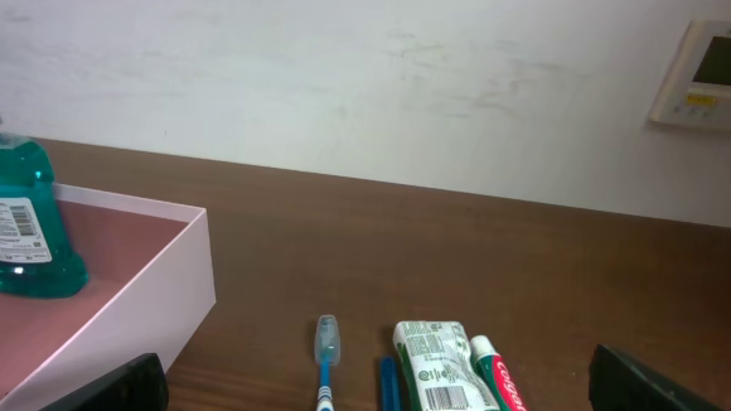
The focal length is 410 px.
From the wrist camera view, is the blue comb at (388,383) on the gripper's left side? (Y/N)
N

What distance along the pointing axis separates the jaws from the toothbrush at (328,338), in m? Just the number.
0.170

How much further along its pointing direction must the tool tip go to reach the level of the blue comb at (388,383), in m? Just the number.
0.145

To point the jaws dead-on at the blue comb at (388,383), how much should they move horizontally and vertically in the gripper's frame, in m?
0.018 to the right and 0.151 down

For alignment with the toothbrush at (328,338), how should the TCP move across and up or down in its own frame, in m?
0.026 to the left and 0.132 down

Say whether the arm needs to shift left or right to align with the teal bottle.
left

